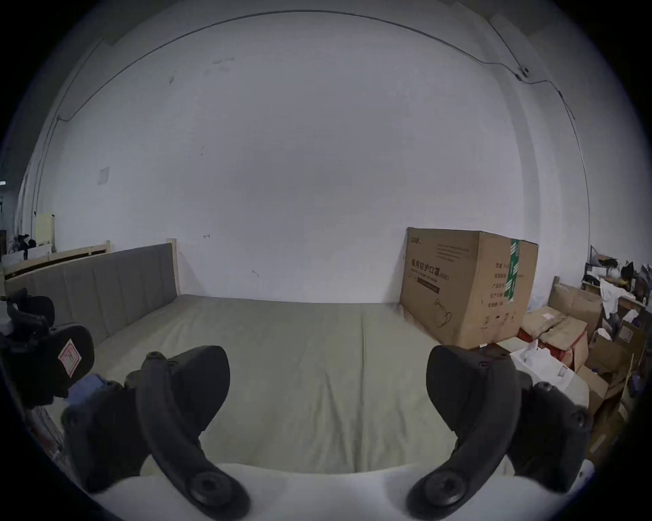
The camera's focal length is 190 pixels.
- Which one is less deep in the scene, the point at (356, 157) or the point at (474, 312)?
Options: the point at (474, 312) | the point at (356, 157)
- the point at (474, 312)
- How much distance separates the camera from the point at (223, 230)?
Options: 303 cm | 105 cm | 62 cm | 179 cm
- 105 cm
- Camera-to-point at (433, 134) range?
Options: 160 cm | 97 cm
- 97 cm
- How far is the point at (235, 331) from me, looking through this camera?
Options: 37 cm | 74 cm
- 74 cm
- In this photo, does the point at (346, 306) lie less than 200 cm from the point the shot was taken from?
Options: Yes | No
- Yes
- How far does the point at (323, 341) lie from the point of view of this shot?
Options: 18 cm | 36 cm | 73 cm
- 73 cm
- What is the true 3D distance from the point at (433, 134) to the point at (223, 230)?
Options: 70 cm | 149 cm
- 149 cm
